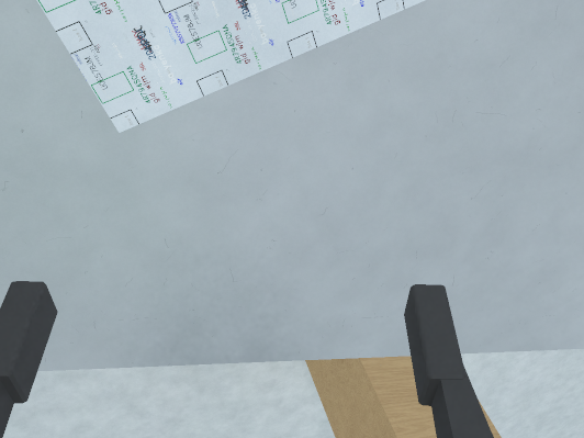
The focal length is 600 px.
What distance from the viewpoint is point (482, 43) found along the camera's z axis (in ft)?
1.152

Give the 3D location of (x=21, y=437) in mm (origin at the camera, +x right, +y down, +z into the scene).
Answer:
(-781, 631, 1749)

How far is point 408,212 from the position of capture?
0.426 m

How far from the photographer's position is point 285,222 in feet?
1.300

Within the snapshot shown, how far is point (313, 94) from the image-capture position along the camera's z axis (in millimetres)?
339

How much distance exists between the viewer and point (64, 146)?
1.028 ft

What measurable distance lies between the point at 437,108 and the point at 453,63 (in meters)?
0.030

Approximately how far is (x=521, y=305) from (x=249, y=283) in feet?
0.903

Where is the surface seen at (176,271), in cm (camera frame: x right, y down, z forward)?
(-7.6, 3.4, 39.5)

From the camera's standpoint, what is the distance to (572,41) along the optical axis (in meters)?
0.371

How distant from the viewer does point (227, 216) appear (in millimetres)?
378

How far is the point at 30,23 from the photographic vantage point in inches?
10.61

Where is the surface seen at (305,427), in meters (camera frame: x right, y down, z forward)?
(0.050, 0.760, 2.206)

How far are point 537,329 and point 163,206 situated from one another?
0.410 metres

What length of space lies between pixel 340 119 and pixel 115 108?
129 millimetres

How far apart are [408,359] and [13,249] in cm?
124.1

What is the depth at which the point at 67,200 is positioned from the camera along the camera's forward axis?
13.19 inches
